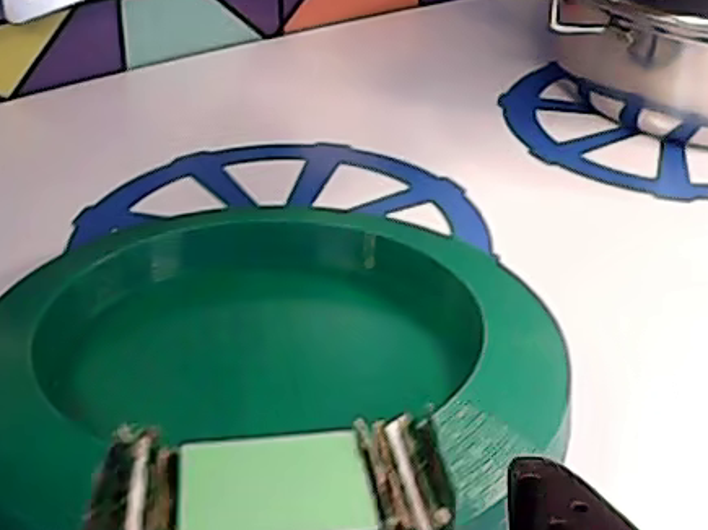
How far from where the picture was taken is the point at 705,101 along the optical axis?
0.32 metres

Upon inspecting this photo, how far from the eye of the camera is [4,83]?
1.217ft

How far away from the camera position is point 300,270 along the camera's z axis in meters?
0.26

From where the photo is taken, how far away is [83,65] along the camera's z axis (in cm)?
38.4

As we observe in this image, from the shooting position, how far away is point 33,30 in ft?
1.21

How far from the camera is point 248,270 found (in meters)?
0.26

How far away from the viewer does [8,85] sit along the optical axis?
372 mm

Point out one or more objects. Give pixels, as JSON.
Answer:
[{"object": "lid", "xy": [262, 340]}, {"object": "blue burner ring", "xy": [279, 178]}]
